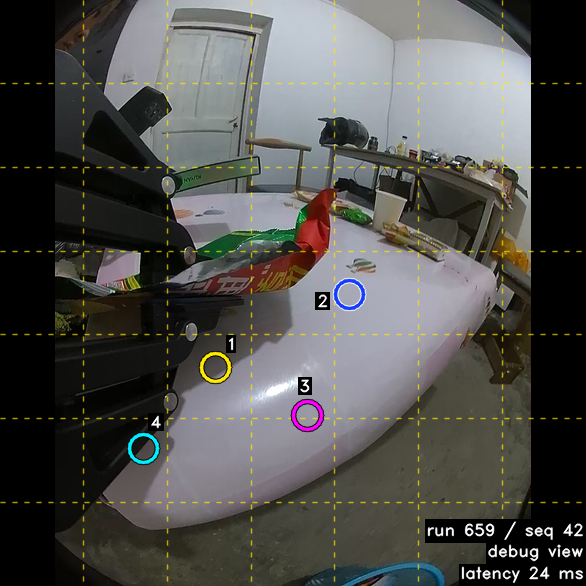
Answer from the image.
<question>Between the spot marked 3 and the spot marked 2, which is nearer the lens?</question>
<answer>the spot marked 3</answer>
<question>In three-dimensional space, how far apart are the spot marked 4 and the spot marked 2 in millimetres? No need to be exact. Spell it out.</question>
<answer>two hundred six millimetres</answer>
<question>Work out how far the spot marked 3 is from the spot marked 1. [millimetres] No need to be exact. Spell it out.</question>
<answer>sixty-one millimetres</answer>
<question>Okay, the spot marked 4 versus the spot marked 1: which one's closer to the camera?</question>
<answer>the spot marked 4</answer>
